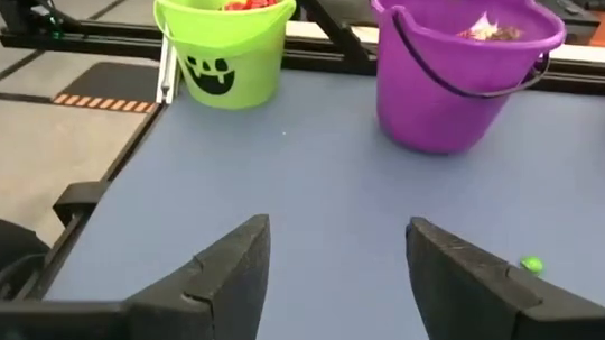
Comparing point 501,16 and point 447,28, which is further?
point 447,28

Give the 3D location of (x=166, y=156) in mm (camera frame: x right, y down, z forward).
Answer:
(-131, -13, 351)

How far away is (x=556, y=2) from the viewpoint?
1939mm

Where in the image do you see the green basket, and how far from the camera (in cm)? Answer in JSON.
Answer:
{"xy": [222, 35], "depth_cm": 34.4}

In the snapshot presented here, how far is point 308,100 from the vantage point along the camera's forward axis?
442mm

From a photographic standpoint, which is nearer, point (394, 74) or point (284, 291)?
point (284, 291)

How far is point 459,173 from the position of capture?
0.355 meters

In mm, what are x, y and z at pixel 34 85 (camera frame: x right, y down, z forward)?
(-1466, -459, 1974)

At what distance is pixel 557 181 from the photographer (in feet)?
1.159

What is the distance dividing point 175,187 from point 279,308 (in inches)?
5.71

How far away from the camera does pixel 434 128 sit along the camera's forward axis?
1.112 ft

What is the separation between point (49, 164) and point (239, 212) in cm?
157.3

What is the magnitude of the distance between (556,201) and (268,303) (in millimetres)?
279

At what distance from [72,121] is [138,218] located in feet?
5.795

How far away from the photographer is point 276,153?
1.194ft

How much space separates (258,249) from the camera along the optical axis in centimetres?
8.5

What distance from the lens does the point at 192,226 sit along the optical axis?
0.291 m

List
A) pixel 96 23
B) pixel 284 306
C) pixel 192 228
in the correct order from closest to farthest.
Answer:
1. pixel 284 306
2. pixel 192 228
3. pixel 96 23
